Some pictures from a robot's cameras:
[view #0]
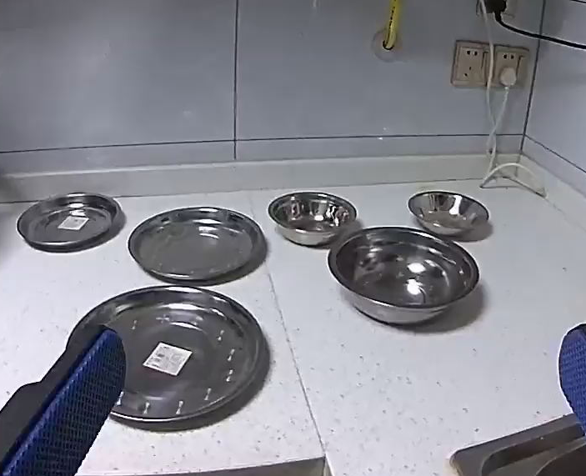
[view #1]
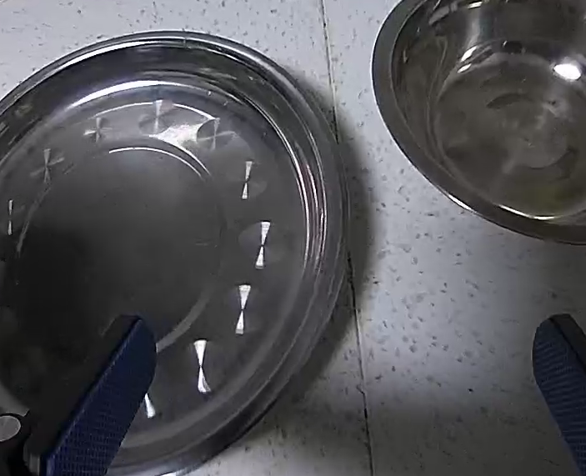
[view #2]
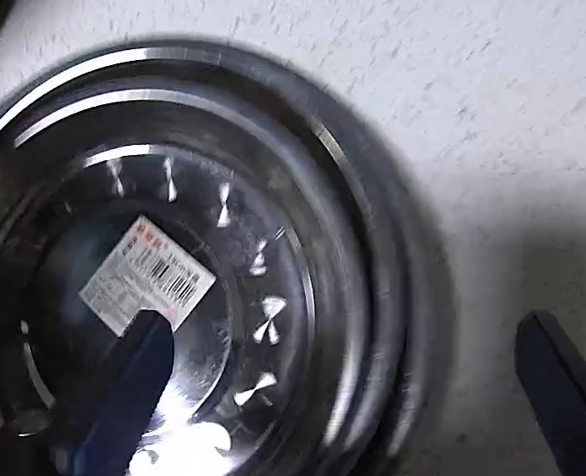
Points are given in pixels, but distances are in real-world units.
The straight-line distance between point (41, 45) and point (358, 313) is 18.2 cm.
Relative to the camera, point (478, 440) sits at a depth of 13.8 cm.
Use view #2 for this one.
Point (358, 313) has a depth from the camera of 14.8 cm.
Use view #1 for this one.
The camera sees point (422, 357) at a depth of 15.8 cm.
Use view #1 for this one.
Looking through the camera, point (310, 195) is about 17.9 cm away.
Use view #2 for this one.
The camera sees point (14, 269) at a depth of 17.1 cm.
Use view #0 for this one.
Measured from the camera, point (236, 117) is 82.9 cm away.
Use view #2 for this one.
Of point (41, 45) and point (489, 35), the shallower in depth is point (489, 35).
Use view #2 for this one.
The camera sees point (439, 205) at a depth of 16.2 cm.
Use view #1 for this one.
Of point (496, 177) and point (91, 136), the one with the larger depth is point (91, 136).
